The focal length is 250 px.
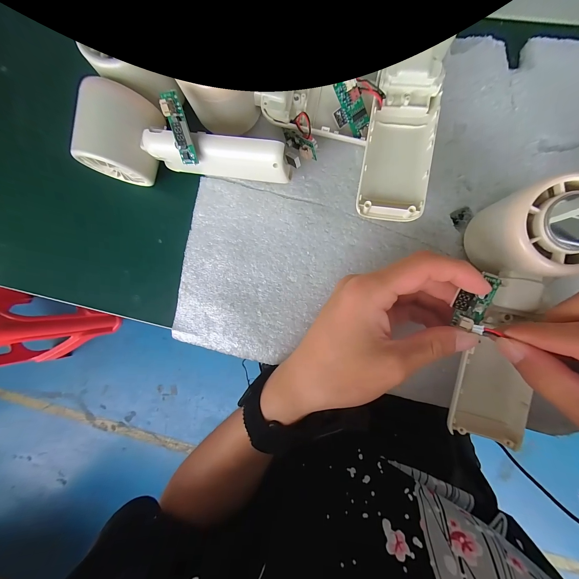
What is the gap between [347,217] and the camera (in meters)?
0.196

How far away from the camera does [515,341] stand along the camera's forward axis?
14.1 cm

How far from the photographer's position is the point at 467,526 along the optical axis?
0.177 meters

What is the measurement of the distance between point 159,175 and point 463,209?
255mm

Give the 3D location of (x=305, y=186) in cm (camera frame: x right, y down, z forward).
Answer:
(1.3, -8.3, 19.8)

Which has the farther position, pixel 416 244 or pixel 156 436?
pixel 156 436

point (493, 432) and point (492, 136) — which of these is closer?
point (493, 432)

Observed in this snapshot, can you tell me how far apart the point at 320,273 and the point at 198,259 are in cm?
10.3

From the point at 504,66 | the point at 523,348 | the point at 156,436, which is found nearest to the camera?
the point at 523,348

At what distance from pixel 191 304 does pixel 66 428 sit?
1.189 metres

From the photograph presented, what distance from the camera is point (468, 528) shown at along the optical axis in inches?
6.92

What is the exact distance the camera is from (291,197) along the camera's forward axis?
199 mm

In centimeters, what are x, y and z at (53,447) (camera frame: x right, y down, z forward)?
(-96.0, 64.4, 100.3)

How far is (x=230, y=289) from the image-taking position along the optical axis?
209 mm

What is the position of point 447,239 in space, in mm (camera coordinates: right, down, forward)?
(121, -39, 190)

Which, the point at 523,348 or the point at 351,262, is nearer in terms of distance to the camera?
the point at 523,348

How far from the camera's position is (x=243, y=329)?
20.8 cm

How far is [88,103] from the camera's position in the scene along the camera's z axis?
17.1cm

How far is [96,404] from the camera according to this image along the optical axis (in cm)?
104.9

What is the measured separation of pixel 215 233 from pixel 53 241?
297mm

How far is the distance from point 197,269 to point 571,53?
0.321m

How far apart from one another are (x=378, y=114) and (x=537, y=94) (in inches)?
4.67

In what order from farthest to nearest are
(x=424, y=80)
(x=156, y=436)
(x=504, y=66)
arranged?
(x=156, y=436)
(x=504, y=66)
(x=424, y=80)
